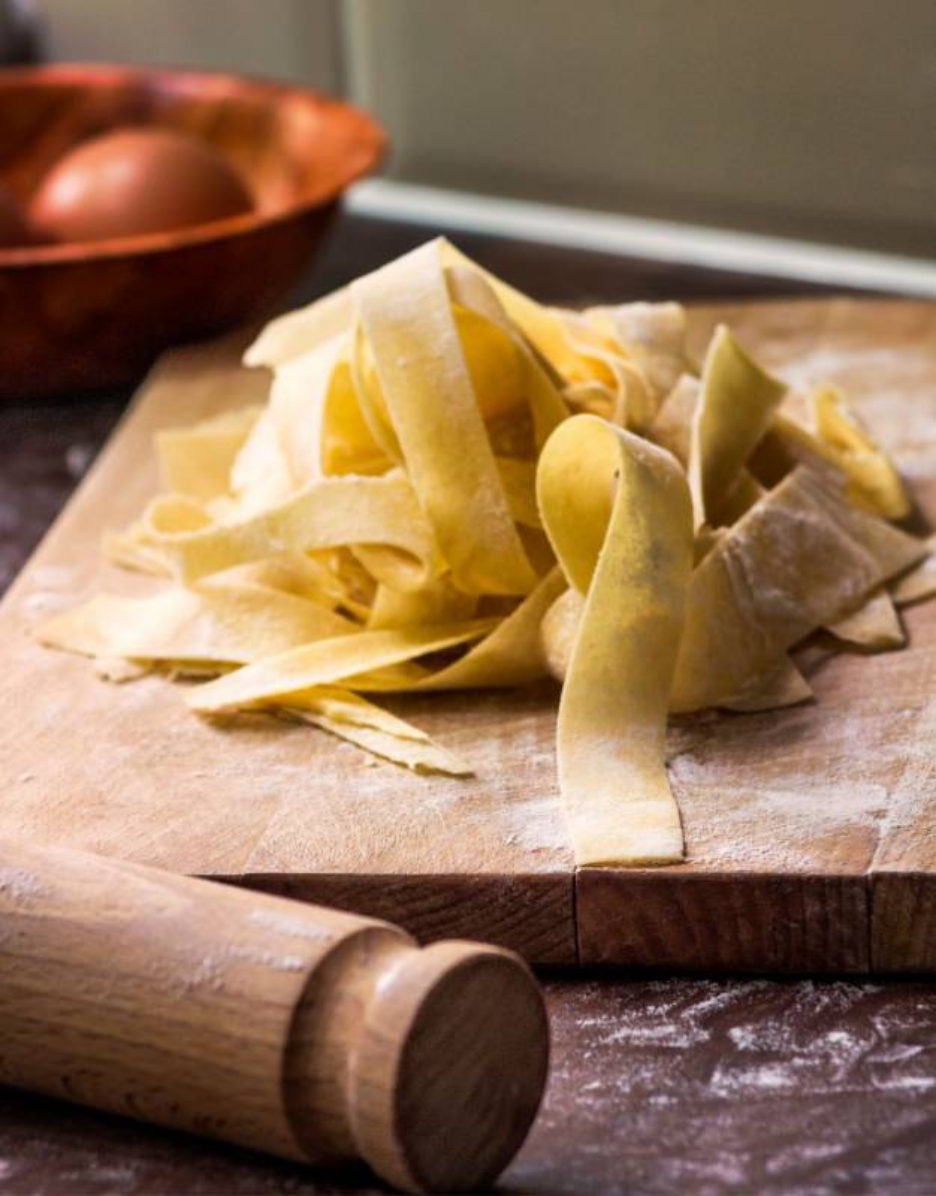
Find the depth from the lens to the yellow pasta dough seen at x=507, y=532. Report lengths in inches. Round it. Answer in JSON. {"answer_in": 25}
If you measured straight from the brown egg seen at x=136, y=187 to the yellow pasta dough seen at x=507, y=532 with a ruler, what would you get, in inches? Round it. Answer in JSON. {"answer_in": 10}
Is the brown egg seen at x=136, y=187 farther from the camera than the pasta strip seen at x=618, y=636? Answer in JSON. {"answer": true}
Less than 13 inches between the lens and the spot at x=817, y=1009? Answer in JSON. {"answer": false}
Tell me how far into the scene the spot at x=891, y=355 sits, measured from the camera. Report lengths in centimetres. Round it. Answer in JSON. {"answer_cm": 79}
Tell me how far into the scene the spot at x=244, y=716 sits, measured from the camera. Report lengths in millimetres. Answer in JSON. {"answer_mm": 616}
